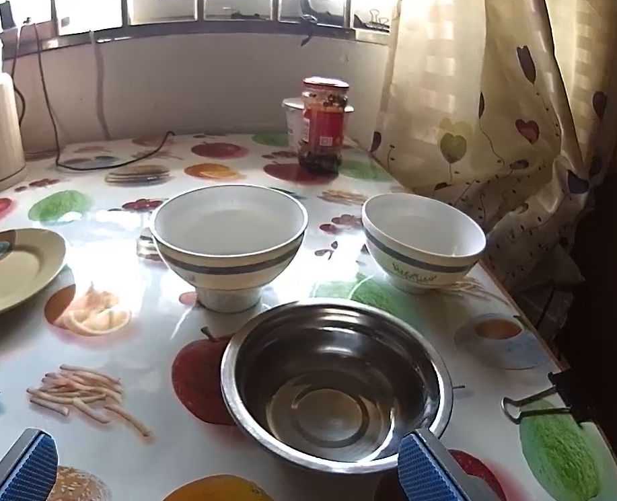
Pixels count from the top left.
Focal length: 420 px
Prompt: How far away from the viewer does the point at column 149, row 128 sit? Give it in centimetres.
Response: 73.8 centimetres

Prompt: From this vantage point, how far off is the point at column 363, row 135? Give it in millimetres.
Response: 837 millimetres

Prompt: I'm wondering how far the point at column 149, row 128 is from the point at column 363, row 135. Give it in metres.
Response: 0.426 metres

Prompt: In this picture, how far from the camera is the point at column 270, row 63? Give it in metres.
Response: 0.734 metres

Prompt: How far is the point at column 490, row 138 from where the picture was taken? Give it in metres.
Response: 0.663 metres

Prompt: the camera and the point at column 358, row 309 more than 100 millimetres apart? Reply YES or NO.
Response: YES

